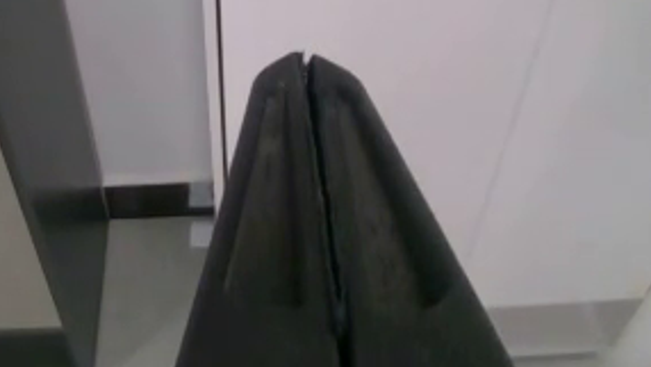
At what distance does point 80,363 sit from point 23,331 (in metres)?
0.11

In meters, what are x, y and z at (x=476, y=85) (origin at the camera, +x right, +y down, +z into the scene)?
(0.133, -0.089, 0.682)

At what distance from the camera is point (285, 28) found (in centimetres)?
60.5

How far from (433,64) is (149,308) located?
2.086 ft

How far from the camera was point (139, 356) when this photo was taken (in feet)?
3.46

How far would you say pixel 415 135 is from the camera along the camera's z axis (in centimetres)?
72.1

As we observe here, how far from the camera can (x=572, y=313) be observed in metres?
1.12

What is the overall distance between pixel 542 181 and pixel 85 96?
61.3cm

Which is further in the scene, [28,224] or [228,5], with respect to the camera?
[28,224]

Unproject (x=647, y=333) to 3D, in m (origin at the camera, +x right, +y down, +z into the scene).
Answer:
(0.462, 0.215, 1.159)

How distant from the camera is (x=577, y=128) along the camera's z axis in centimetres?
76.0

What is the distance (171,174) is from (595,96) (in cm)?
66.4

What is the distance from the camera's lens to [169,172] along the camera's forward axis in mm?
1161

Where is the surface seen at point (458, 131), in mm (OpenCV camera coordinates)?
(124, -51, 724)

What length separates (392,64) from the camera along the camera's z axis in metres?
0.65

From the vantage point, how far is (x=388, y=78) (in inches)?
26.01

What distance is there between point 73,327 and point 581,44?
675 millimetres

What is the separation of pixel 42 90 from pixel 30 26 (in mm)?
81

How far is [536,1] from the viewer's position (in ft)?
2.03
